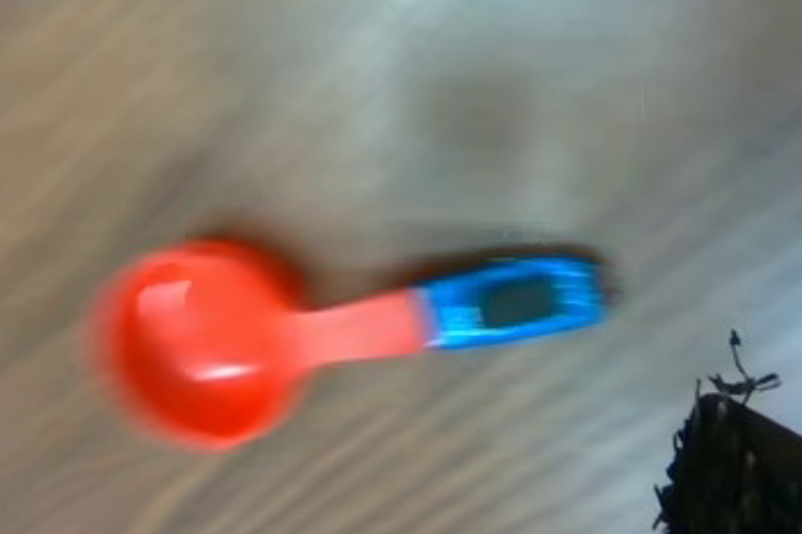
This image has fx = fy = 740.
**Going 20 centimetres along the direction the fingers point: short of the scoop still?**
Nope

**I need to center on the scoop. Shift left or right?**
left

